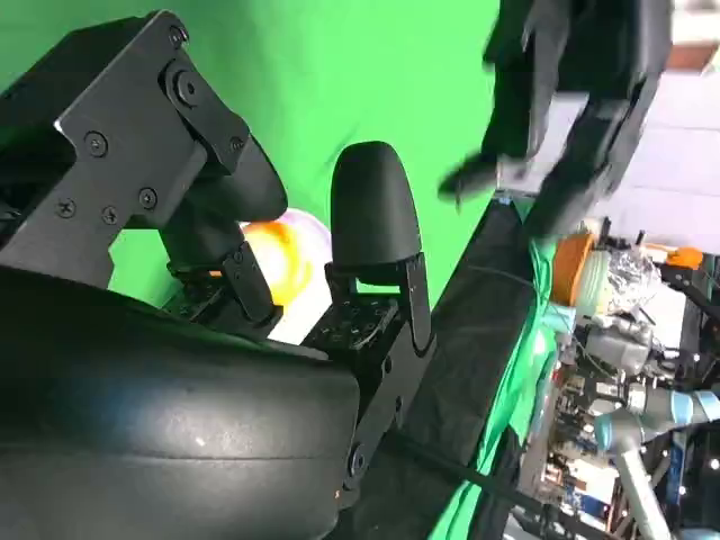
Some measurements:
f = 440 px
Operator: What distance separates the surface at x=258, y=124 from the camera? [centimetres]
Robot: It's about 32.6 cm away.
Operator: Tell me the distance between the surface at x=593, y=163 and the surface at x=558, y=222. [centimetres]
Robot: My estimate is 3.0 cm.
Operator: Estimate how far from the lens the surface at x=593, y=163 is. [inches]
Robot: I'd estimate 7.8 in.
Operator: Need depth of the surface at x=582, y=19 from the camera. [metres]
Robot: It's about 0.191 m away.
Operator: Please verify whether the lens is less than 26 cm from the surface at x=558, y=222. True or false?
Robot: true
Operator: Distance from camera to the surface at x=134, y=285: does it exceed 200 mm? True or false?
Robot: true
